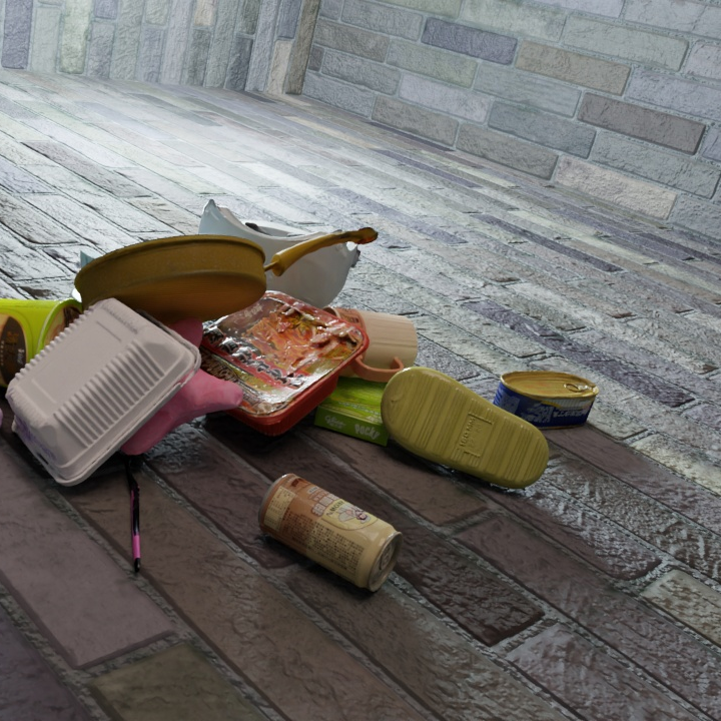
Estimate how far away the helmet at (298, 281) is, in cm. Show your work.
Edge pixels: (198, 228), (347, 278)
Physical size ≈ 22.0 cm
Size in pixels = sqrt((347 - 198)^2 + (278 - 228)^2) = 157 px
Focal length ≈ 920 px
Depth = focal length * physical size / size in pixels = 920 * 22.0 / 157 = 128.9 cm
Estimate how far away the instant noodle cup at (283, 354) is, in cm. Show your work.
Edge pixels: (229, 413), (337, 315)
Physical size ≈ 16.1 cm
Size in pixels = sqrt((337 - 229)^2 + (413 - 315)^2) = 146 px
Depth = focal length * physical size / size in pixels = 920 * 16.1 / 146 = 101.5 cm
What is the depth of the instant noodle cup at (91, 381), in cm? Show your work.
Edge pixels: (34, 457), (167, 326)
Physical size ≈ 17.2 cm
Size in pixels = sqrt((167 - 34)^2 + (457 - 326)^2) = 187 px
Depth = focal length * physical size / size in pixels = 920 * 17.2 / 187 = 84.6 cm
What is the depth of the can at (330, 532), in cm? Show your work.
Edge pixels: (266, 494), (394, 567)
Physical size ≈ 12.6 cm
Size in pixels = sqrt((394 - 266)^2 + (567 - 494)^2) = 147 px
Depth = focal length * physical size / size in pixels = 920 * 12.6 / 147 = 78.9 cm
